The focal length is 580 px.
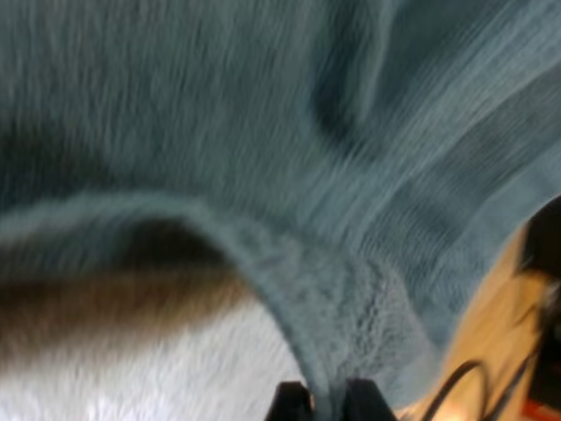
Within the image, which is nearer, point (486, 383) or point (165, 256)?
point (165, 256)

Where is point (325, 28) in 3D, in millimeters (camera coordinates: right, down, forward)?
(9, -38, 121)

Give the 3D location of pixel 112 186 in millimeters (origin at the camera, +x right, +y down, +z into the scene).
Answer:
(-28, -4, 96)

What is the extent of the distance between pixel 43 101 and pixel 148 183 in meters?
0.02

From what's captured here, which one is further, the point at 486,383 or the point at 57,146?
the point at 486,383

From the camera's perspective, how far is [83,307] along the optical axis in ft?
0.46

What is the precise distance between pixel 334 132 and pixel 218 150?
3.4 centimetres

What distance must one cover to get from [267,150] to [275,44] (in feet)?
0.07

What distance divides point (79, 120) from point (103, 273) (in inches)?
1.09

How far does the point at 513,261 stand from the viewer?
1.512 ft

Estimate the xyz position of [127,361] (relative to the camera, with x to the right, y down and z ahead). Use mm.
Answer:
(-42, 42, 161)

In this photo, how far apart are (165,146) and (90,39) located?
23 mm

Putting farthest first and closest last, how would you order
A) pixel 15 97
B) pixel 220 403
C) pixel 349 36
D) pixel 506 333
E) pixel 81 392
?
pixel 506 333
pixel 220 403
pixel 81 392
pixel 349 36
pixel 15 97

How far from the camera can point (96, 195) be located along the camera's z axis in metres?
0.09

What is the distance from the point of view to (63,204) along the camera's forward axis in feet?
0.29

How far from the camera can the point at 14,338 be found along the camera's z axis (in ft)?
0.43

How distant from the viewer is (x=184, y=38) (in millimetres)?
96

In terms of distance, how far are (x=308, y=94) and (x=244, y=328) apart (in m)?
0.10

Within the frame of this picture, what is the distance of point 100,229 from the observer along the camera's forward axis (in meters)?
0.10

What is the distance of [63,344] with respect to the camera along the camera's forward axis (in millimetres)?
141

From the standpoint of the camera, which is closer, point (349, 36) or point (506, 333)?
point (349, 36)

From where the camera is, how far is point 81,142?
0.292 ft

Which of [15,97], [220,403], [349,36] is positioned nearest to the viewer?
[15,97]
